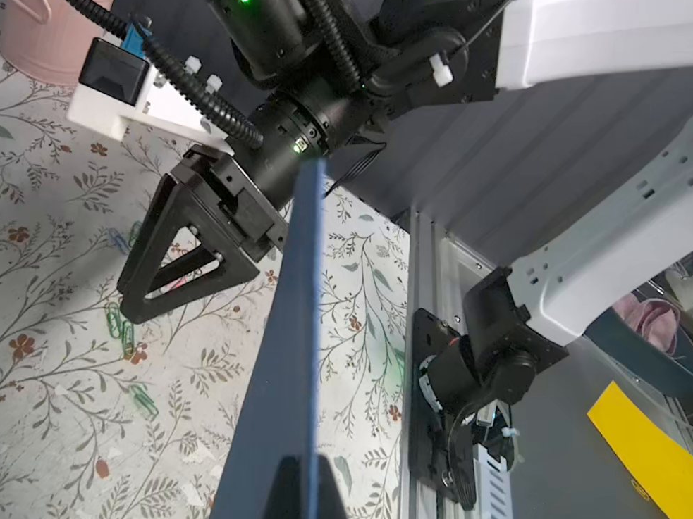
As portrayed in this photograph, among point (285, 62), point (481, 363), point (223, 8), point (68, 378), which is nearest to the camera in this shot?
point (223, 8)

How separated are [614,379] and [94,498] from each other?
2.550 ft

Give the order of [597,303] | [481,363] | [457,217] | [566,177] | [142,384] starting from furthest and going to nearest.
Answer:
[457,217], [566,177], [481,363], [597,303], [142,384]

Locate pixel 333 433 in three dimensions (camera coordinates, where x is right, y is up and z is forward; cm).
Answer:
(-1.4, -13.9, 42.8)

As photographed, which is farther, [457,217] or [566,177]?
[457,217]

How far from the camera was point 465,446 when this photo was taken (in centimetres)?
50.3

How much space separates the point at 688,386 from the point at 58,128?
99.9 cm

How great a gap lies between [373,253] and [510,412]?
0.23 m

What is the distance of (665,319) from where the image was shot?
893 mm

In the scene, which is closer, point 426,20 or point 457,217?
point 426,20

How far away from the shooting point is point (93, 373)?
32.7cm

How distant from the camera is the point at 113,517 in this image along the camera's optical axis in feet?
0.95

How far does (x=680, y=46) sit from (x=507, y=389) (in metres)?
0.30

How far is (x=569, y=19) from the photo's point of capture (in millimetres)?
269

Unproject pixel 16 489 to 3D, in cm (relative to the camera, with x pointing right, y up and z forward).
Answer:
(-19.0, -12.2, 26.7)

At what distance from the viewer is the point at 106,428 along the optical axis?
314 mm

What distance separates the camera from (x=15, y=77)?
42.7cm

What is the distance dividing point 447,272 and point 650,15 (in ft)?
1.49

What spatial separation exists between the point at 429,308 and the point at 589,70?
1.231 ft

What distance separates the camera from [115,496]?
29.7cm

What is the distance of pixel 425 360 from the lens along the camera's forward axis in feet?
1.76

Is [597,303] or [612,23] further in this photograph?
[597,303]

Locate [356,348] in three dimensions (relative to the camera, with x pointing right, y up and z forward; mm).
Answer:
(7, -84, 503)
